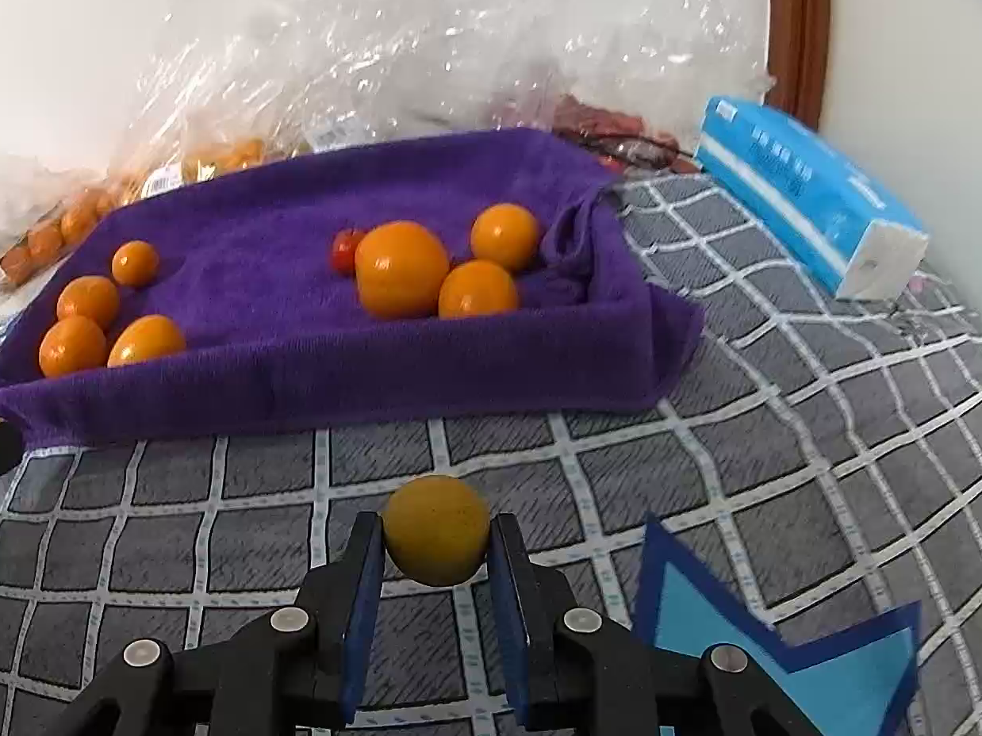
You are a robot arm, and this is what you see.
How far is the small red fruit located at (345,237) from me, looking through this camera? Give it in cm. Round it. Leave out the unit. 23
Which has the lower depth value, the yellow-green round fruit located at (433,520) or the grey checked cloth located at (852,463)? yellow-green round fruit
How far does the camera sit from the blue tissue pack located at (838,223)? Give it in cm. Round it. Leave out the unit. 17
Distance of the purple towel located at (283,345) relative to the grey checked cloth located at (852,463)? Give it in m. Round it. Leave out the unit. 0.21
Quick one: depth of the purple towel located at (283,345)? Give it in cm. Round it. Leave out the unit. 16
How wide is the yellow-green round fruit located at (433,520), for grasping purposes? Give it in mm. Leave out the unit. 24
